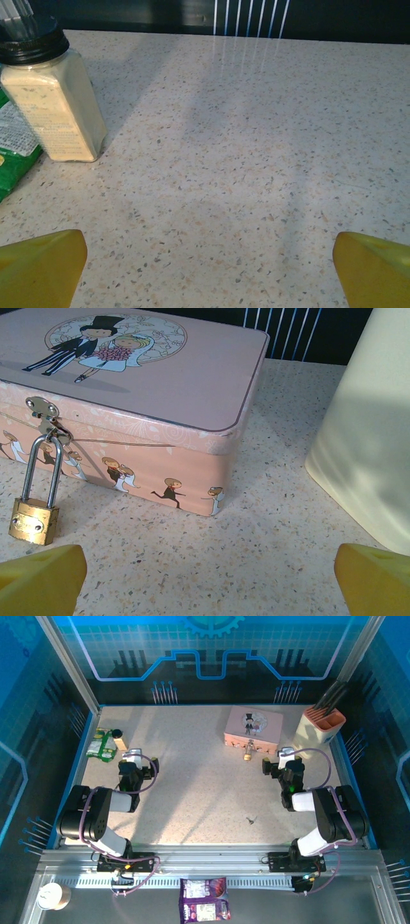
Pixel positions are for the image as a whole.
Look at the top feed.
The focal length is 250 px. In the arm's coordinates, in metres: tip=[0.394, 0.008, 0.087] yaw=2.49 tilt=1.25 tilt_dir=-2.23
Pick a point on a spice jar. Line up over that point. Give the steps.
Spice jar: pixel (54, 109)
Spot straight below the gripper: (202, 301)
Offset right in the picture: about -0.107 m
Offset up in the picture: about 0.099 m
Picture right, in the arm's axes = (cos(yaw), sin(yaw)) = (cos(2.49), sin(2.49)) = (-0.795, 0.606)
Picture up, in the arm's axes = (-sin(yaw), cos(yaw)) = (-0.606, -0.795)
Move = offset right * picture right + offset up * picture up = -0.107 * (-0.795, 0.606) + 0.099 * (-0.606, -0.795) = (0.025, -0.144) m
Goal = tip + move = (0.394, 0.008) + (0.025, -0.144) = (0.419, -0.136) m
Distance to move = sqrt(0.025^2 + (-0.144)^2) = 0.146 m
Lined up already (within 0.02 m)? 0.146 >= 0.02, so no
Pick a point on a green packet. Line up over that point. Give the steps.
Green packet: pixel (10, 160)
Spot straight below the gripper: (202, 301)
Offset right in the picture: about -0.156 m
Offset up in the picture: about 0.090 m
Picture right, in the arm's axes = (cos(yaw), sin(yaw)) = (cos(2.49), sin(2.49)) = (-0.795, 0.606)
Picture up, in the arm's axes = (-sin(yaw), cos(yaw)) = (-0.606, -0.795)
Move = offset right * picture right + offset up * picture up = -0.156 * (-0.795, 0.606) + 0.090 * (-0.606, -0.795) = (0.069, -0.166) m
Goal = tip + move = (0.394, 0.008) + (0.069, -0.166) = (0.463, -0.158) m
Distance to move = sqrt(0.069^2 + (-0.166)^2) = 0.180 m
Lined up already (within 0.02 m)? 0.180 >= 0.02, so no
